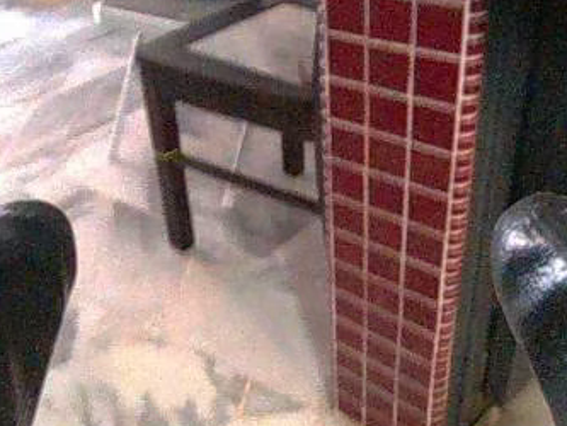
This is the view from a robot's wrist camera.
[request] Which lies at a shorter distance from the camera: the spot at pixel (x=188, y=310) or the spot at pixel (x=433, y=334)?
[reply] The spot at pixel (x=433, y=334).
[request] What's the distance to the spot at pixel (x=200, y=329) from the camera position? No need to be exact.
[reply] 114 cm.
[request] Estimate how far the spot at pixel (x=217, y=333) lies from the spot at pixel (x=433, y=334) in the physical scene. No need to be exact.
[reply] 43 cm.
